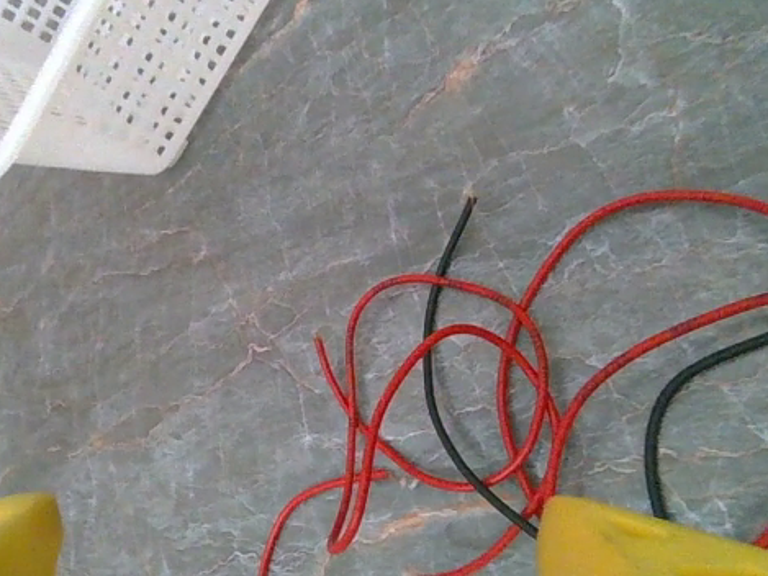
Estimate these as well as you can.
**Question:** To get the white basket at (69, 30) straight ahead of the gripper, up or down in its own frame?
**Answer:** up

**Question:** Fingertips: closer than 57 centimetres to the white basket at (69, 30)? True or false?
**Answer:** true

